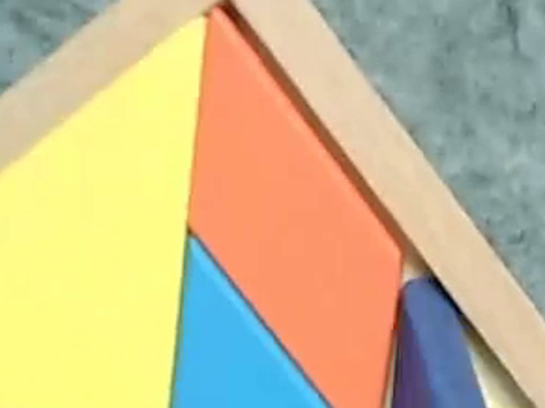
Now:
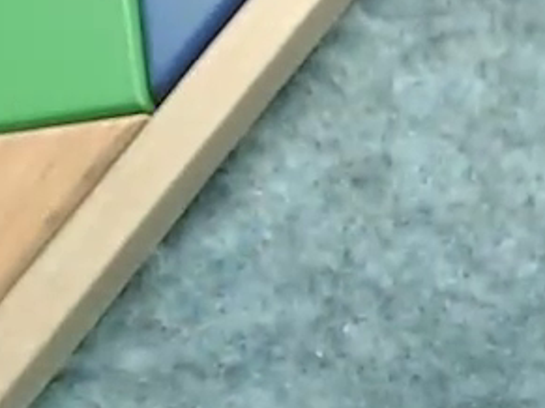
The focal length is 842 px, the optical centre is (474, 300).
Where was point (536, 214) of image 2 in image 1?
out of view
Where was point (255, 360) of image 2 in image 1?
out of view
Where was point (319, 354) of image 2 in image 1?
out of view
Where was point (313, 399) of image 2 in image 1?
out of view
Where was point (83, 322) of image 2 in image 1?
out of view
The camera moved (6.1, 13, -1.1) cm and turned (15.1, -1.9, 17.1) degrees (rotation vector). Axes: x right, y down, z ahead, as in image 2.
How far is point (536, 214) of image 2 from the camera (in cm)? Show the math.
Same point in image 1: out of view, so can't triangulate
Estimated depth ≈ 13.8 cm
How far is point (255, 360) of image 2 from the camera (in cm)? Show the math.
Same point in image 1: out of view, so can't triangulate
Estimated depth ≈ 13.6 cm
